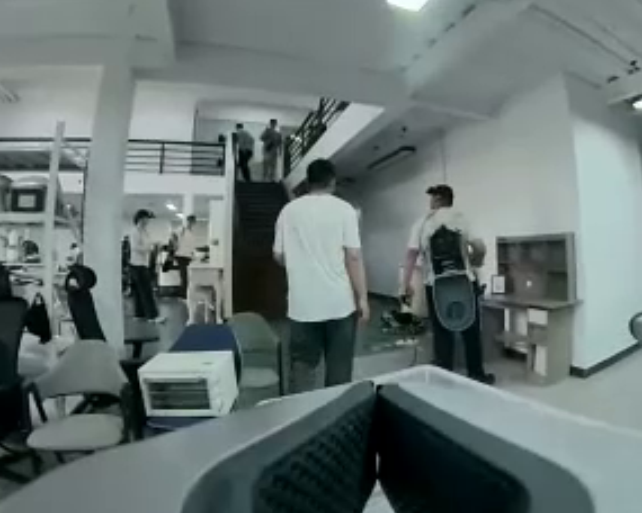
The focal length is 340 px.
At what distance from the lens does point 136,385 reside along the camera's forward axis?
5.215 ft

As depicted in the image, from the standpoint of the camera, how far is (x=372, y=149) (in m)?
4.71

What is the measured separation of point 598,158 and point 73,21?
440.7cm

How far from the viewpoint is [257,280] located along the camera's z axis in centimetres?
459.9

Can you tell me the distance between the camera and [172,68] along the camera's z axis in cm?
229.2

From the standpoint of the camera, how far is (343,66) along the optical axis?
2654 mm

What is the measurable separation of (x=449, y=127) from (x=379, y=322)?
2.56 meters

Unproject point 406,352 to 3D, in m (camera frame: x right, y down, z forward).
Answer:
(0.741, 0.858, 2.905)

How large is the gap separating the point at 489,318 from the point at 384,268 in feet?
8.13

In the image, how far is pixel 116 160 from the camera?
7.137 ft

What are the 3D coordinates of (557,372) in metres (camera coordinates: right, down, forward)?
(1.922, 1.012, 2.370)

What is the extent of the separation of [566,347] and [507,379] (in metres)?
0.57

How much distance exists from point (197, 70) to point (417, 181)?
3.17 m

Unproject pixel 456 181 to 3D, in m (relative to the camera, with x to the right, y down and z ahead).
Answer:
(1.592, -0.887, 3.739)

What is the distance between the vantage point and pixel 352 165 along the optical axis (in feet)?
17.52

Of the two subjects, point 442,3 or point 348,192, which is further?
point 348,192

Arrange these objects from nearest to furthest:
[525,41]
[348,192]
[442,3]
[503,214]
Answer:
[442,3] < [525,41] < [503,214] < [348,192]

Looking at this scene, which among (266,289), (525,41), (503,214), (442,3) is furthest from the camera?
(266,289)

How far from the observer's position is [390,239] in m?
5.20

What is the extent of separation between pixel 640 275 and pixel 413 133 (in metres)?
3.21

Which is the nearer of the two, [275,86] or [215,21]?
[215,21]

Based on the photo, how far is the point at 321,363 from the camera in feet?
7.01

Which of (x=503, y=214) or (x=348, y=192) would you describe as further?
(x=348, y=192)
